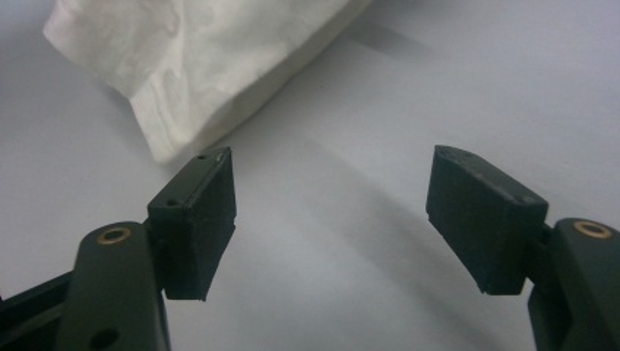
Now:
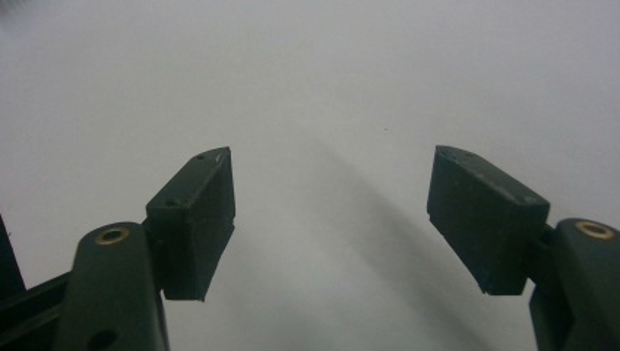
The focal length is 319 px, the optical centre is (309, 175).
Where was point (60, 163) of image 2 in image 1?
[15, 155]
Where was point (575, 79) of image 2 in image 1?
[483, 26]
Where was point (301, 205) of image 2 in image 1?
[248, 164]
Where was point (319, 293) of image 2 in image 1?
[266, 237]
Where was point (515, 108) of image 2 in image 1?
[433, 57]
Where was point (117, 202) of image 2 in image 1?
[75, 184]
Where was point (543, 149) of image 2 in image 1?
[457, 89]
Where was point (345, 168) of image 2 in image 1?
[286, 126]
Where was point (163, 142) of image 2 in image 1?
[116, 124]
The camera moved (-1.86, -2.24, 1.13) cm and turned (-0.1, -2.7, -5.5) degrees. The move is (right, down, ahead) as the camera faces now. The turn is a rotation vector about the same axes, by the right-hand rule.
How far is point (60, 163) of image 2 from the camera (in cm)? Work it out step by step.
Match in image 1: (15, 155)
Lens distortion: small
With the camera's turn undone = (15, 155) rotated by (0.1, 2.7, 5.5) degrees = (45, 129)
Shift in y = 129 - 163 = -34 px
Pixels from centre = 129 - 175 = -46 px
Depth = (focal length * move down - pixels from centre * move ahead) / shift = (319 * (-2.24) - (-46) * 1.13) / (-34) = (-714.56 - (-51.98)) / (-34) = -662.58 / (-34) = 19.5 cm
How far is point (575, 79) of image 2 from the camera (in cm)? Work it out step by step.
Match in image 1: (483, 26)
Lens distortion: small
With the camera's turn undone = (483, 26) rotated by (0.1, 2.7, 5.5) degrees = (517, 40)
Shift in x = 517 - 575 = -58 px
Pixels from centre = 517 - 309 = 208 px
Depth = (focal length * move right - pixels from centre * move ahead) / shift = (319 * (-1.86) - 208 * 1.13) / (-58) = (-593.34 - 235.04) / (-58) = -828.38 / (-58) = 14.3 cm
